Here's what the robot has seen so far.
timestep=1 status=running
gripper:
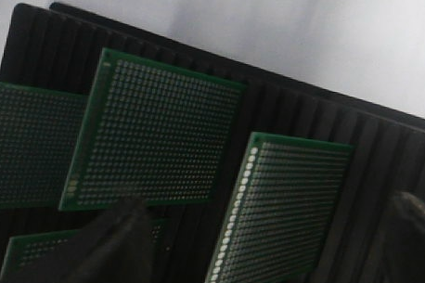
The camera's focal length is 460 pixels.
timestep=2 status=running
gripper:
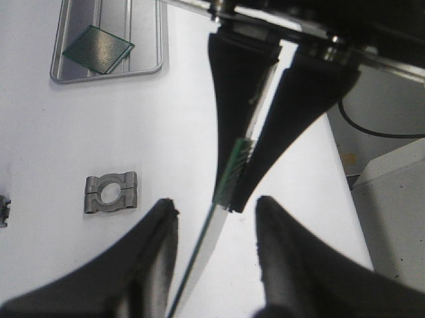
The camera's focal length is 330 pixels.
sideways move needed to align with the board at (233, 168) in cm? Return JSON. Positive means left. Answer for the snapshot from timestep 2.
{"left_cm": -0.9}

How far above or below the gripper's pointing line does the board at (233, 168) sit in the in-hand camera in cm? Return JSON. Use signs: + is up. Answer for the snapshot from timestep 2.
{"up_cm": 1.7}

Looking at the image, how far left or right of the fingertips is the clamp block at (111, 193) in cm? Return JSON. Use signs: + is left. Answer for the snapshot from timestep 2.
{"left_cm": 10.3}

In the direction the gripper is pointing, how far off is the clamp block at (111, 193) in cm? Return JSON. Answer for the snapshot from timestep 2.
{"answer_cm": 21.0}

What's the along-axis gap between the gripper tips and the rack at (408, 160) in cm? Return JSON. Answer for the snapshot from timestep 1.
{"answer_cm": 8.3}

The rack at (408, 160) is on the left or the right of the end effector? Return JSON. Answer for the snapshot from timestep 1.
{"answer": "right"}

